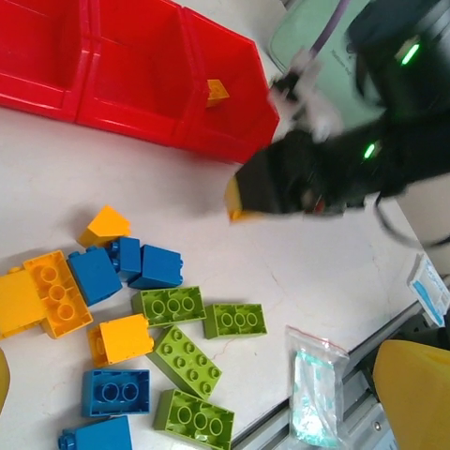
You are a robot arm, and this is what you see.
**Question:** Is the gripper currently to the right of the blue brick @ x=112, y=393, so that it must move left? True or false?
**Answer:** True

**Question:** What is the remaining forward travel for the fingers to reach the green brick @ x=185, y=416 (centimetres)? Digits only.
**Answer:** 13.3

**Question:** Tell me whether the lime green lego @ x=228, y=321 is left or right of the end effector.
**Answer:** right

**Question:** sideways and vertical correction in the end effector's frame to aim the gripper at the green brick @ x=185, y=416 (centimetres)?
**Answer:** left 0.2, down 20.0

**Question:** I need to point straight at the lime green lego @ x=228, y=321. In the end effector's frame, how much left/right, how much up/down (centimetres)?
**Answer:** right 4.0, down 17.2

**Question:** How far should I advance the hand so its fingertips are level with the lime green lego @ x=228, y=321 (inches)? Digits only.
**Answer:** 8.6

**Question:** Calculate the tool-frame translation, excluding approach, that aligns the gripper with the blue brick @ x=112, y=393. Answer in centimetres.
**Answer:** left 5.7, down 16.4

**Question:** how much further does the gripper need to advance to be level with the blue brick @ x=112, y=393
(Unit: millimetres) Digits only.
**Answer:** 126

